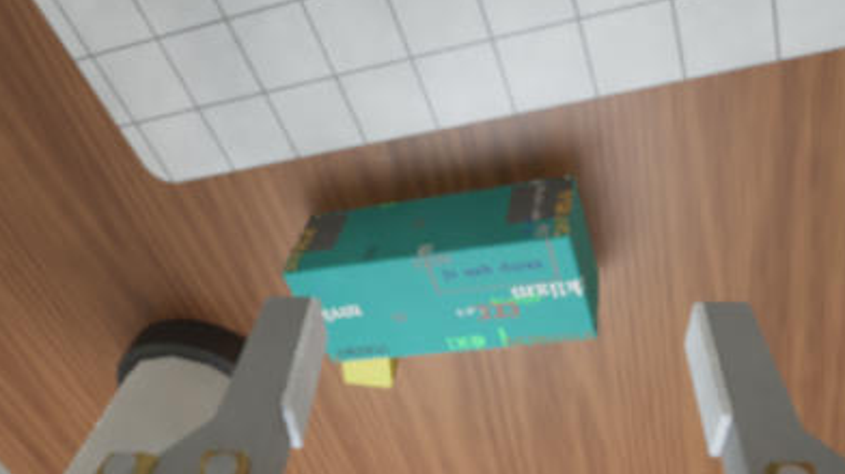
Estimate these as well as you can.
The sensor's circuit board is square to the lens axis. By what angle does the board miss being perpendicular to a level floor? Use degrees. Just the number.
49
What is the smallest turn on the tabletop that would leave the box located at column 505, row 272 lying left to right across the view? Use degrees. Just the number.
19
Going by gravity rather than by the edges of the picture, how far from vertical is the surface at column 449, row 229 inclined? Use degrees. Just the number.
0
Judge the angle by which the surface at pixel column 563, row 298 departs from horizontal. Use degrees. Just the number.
0
